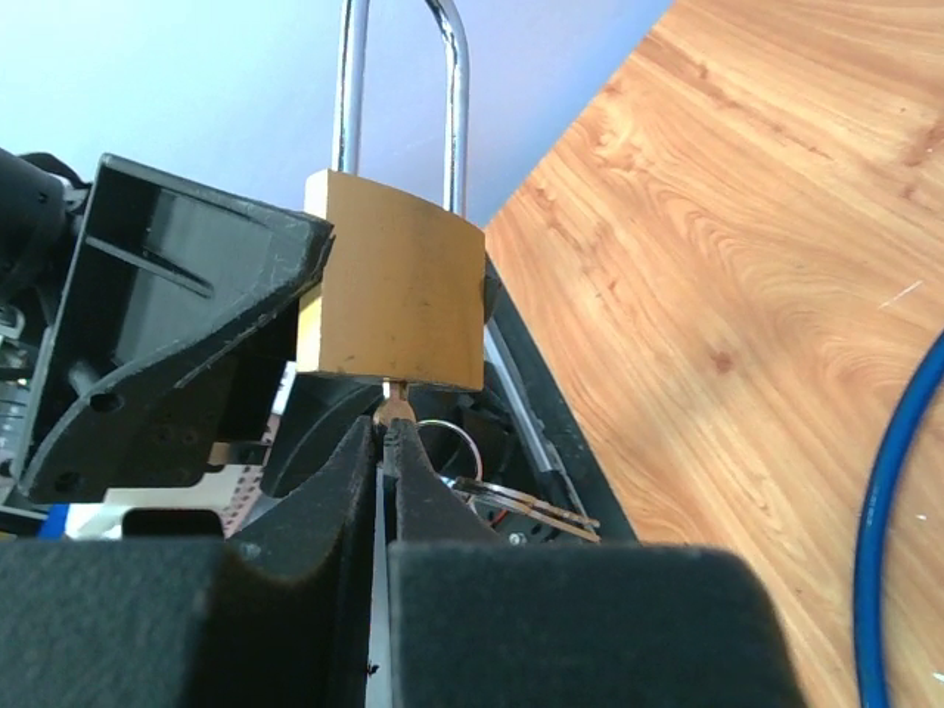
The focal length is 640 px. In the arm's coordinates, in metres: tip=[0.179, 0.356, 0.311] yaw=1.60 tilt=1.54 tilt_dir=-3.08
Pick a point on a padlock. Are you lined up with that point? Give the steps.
Padlock: at (390, 323)
Spot straight below the gripper: (873, 635)
Gap right in the picture: about 0.016 m (measured parallel to the ground, though from here the point appears left of the landing spot)
Gap up in the picture: about 0.018 m
Picture right, in the arm's axes = (cos(yaw), sin(yaw)) = (cos(1.60), sin(1.60)) = (-0.029, 1.000)
Picture up, in the arm's axes = (-sin(yaw), cos(yaw)) = (-1.000, -0.029)
Move = gap right * picture right + gap up * picture up = 0.016 * (-0.029, 1.000) + 0.018 * (-1.000, -0.029) = (-0.018, 0.015) m
Goal = tip + move = (0.179, 0.356) + (-0.018, 0.015) = (0.161, 0.371) m
Length of the move = sqrt((-0.018)^2 + 0.015^2) = 0.023 m
Lined up (within 0.02 m)? 0.023 >= 0.02, so no
